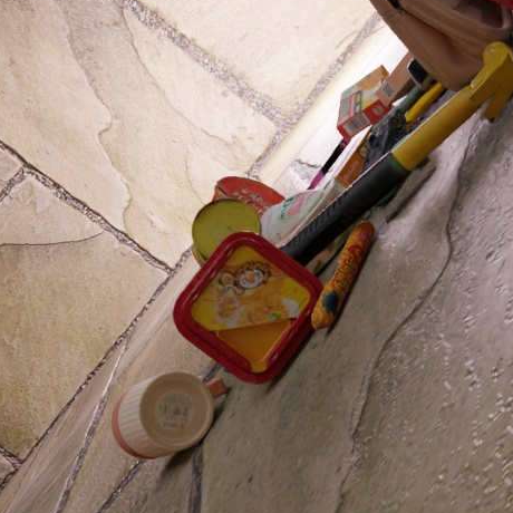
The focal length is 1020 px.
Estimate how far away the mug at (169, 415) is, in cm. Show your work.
Endpoints: (111, 430), (227, 389)
Actual size ≈ 12.8 cm
Apparent size = √((227 - 111)² + (430 - 389)²) = 123 px
Depth = focal length × actual size / apparent size = 1020 × 12.8 / 123 = 106.1 cm
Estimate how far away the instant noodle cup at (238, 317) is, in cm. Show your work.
Endpoints: (286, 254), (209, 357)
Actual size ≈ 12.2 cm
Apparent size = √((286 - 209)² + (357 - 254)²) = 129 px
Depth = focal length × actual size / apparent size = 1020 × 12.2 / 129 = 96.5 cm
